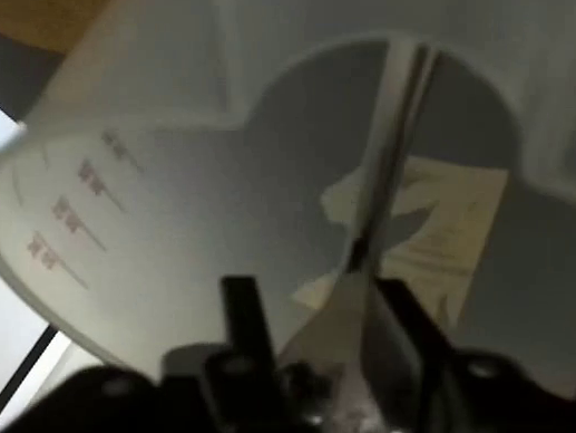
**I need the actual distance from the silver spoon at pixel (350, 335) to pixel (495, 374), not the on-screen one. In cm, please. Tell me briefly.**
Approximately 4.1 cm.

**Tell me if the silver spoon at pixel (350, 335) is beyond 10 cm from the camera. True or false?**
true

**How long would a straight line from pixel (456, 414) to pixel (98, 385) be (cm)? Tell me briefly.**
It's about 5.5 cm.

**Estimate the camera's range to pixel (379, 357). In cm, please. Tell me briefly.**
Roughly 16.7 cm from the viewpoint.

**From the camera's point of view, is pixel (547, 372) or pixel (495, 374) farther away? Tell me briefly.**
Farther: pixel (547, 372)

**distance from pixel (379, 357) to pixel (547, 372) (cm)? Tell me briefly.**
It comes to 6.2 cm.

**Is pixel (98, 385) less than 6.8 cm out from the lens? True or false?**
false

